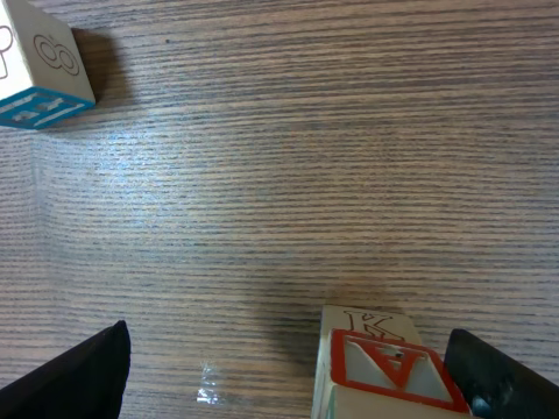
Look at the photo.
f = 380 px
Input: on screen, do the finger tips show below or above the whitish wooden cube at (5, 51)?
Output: below
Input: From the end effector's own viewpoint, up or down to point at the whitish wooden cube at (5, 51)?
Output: up
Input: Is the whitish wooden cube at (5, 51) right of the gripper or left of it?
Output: left
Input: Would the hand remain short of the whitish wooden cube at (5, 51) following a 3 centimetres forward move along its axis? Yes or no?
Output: yes
